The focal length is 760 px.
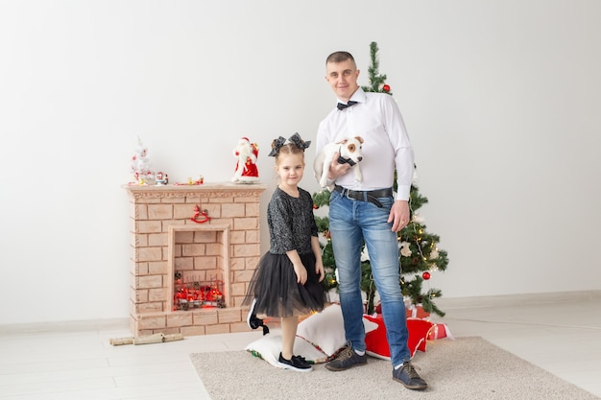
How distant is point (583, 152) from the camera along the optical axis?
545 cm

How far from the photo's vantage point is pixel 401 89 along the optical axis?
16.5 feet

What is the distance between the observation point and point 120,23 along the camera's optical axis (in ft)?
14.9

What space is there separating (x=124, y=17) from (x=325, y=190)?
1.60m

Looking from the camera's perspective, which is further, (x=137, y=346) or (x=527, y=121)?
(x=527, y=121)

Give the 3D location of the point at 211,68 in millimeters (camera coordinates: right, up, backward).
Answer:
(-552, 818, -4727)

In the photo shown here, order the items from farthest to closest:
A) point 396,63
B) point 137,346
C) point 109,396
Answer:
point 396,63 > point 137,346 > point 109,396

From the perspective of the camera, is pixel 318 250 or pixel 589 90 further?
pixel 589 90

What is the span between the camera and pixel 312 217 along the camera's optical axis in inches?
145

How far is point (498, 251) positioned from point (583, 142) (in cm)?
102

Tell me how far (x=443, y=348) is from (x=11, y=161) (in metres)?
2.67

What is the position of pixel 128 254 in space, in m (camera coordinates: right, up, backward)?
(-1.06, -0.34, -4.65)

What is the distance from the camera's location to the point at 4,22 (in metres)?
4.38

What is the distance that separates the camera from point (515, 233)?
5.31 m

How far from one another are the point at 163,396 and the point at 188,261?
1.48 meters

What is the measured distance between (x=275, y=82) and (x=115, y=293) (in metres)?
1.65

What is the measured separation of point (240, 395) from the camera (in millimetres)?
3256

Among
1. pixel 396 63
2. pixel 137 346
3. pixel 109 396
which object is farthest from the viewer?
pixel 396 63

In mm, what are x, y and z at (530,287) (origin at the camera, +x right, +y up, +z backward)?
(1620, -616, -5355)

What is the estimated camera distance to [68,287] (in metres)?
4.55

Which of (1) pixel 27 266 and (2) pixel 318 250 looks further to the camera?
(1) pixel 27 266

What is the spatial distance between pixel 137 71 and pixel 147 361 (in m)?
1.77

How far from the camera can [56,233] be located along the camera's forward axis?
14.8ft
